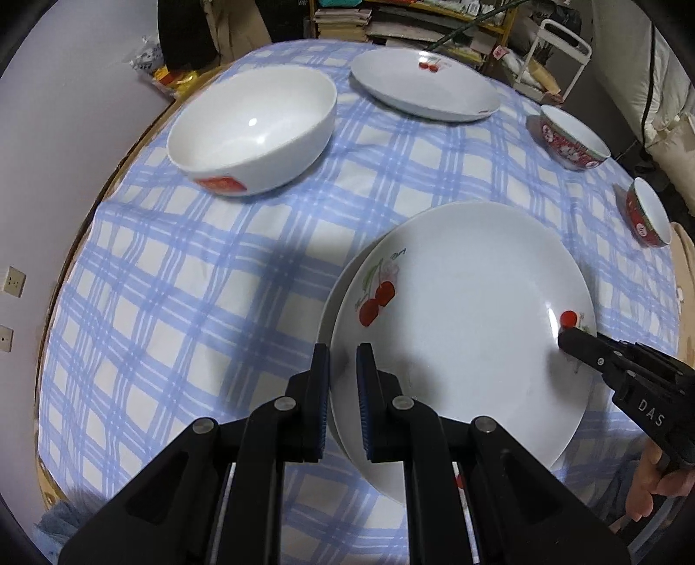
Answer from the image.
Q: How far apart, point to point, are the blue checked cloth near (216, 269) and the white cherry-print plate near (468, 313)?
A: Just about 7.0 inches.
Q: How far apart, point to point, are the surface at (354, 188) and the white bowl near (254, 127)?
A: Just about 4.8 inches.
Q: How far apart, point to point, are the surface at (313, 501) and the surface at (186, 259)?
A: Just about 7.9 inches.
Q: How far apart, point to point, are the surface at (206, 461) and the surface at (420, 441)?
A: Just about 2.3 inches.
Q: How far apart, point to point, are the surface at (224, 147) and the surface at (521, 333)?
A: Just about 11.5 inches.
Q: Which lies at a shorter distance from the camera: the white bowl near (254, 127) or the blue checked cloth near (216, 269)?
A: The closer one is the blue checked cloth.
Q: Can you tell me whether the surface at (186, 259) or the white cherry-print plate near (468, 313) is closer to the camera?
A: The white cherry-print plate near (468, 313) is in front.
